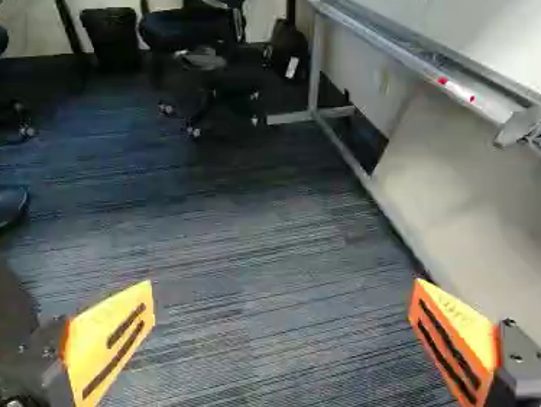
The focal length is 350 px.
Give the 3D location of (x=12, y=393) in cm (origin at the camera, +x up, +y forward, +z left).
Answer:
(-6.1, 10.8, 8.3)

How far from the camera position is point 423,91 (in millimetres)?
1272

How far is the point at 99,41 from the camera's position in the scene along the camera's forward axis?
2514 mm

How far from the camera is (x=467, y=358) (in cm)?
12.7

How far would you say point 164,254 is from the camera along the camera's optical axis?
1304mm

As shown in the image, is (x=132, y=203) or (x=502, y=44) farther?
(x=132, y=203)

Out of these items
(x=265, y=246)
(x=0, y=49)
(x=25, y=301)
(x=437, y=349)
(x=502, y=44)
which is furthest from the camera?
(x=0, y=49)

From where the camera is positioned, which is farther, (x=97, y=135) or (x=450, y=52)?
(x=97, y=135)

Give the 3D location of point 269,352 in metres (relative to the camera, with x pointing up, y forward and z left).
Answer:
(-0.445, 1.017, 0.003)

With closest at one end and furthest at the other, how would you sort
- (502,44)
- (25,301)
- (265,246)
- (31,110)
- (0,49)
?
(502,44) → (25,301) → (265,246) → (0,49) → (31,110)

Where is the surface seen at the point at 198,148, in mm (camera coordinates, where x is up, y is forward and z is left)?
(295, 1870, 387)

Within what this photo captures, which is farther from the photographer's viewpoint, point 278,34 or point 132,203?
point 278,34

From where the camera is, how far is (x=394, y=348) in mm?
1031

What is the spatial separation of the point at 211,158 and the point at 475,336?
173.1 centimetres

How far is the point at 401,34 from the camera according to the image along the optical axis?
3.549 feet

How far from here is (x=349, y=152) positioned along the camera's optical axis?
1.64m

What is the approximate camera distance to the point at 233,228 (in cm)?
140.7

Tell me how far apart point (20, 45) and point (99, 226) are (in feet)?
7.01

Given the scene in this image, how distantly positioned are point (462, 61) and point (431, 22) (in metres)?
0.17

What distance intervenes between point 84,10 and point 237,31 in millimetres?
1451

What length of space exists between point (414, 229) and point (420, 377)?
550 millimetres

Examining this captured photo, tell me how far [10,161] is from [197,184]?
0.98 meters

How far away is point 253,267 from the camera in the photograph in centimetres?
125.9
